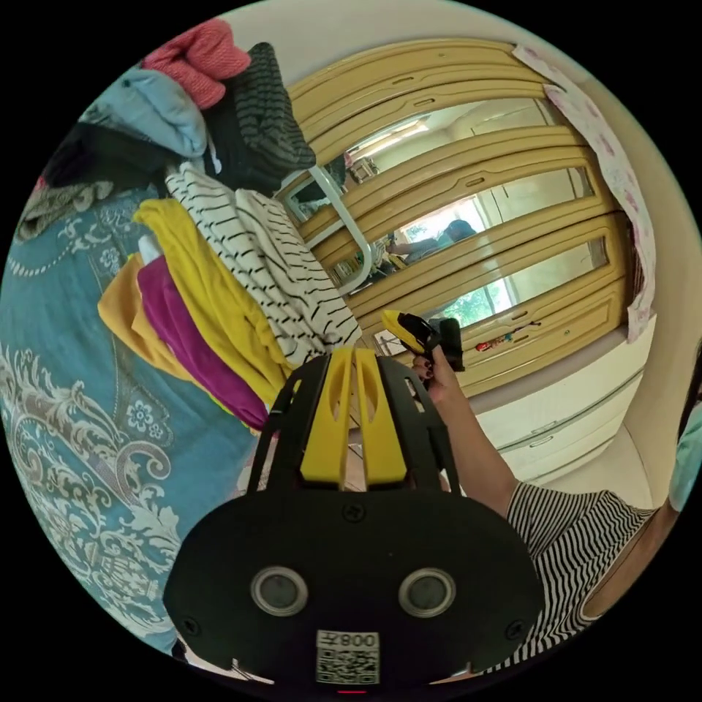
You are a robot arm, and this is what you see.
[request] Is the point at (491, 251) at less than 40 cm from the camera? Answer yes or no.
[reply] No.
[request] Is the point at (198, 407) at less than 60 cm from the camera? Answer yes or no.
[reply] Yes.
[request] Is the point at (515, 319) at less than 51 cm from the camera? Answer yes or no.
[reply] No.
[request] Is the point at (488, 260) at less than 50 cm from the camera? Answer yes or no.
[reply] No.
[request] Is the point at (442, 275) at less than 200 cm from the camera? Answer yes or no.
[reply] Yes.
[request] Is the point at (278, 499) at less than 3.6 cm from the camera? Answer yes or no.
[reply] No.
